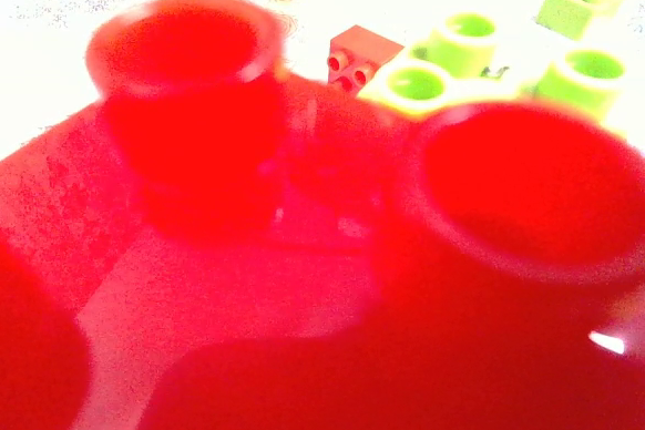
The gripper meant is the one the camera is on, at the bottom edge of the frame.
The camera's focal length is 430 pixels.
In this image, how far are the gripper's fingertips from the lime-green brick @ (570, 9) in centimetres? Digits only.
28.9
